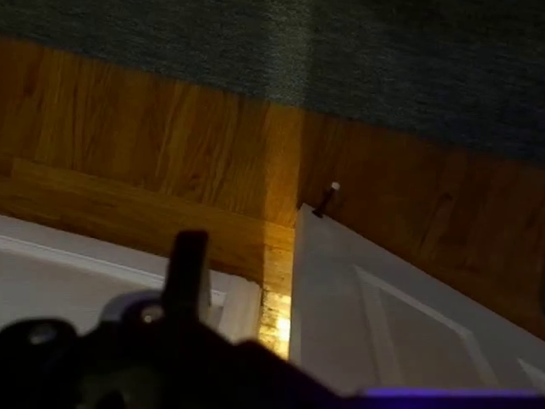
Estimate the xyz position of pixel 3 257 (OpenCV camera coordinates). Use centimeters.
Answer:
(-56.5, 11.2, 129.5)

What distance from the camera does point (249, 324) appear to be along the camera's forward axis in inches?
50.68

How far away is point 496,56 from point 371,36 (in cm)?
26.3

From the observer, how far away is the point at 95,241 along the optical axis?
1.434m

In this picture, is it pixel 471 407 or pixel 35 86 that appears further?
pixel 35 86

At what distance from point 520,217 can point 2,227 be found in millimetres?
1165

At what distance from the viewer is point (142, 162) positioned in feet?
4.621

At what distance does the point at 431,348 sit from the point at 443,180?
1.643 feet

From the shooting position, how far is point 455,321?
47.65 inches

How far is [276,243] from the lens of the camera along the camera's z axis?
1442mm

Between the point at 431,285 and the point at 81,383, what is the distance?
1315 mm

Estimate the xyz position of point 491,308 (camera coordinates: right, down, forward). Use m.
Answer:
(0.514, 0.245, 1.469)

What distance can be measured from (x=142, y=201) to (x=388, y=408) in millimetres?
1376

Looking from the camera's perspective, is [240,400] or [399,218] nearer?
[240,400]

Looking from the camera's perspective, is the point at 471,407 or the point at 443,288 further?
the point at 443,288

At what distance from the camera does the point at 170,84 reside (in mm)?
1357

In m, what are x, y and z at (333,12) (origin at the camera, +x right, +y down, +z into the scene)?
(0.127, -0.401, 1.298)

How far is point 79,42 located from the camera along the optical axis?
1343mm

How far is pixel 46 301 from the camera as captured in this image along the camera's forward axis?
117.1 centimetres

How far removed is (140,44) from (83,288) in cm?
53.2

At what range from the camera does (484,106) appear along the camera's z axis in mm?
1340
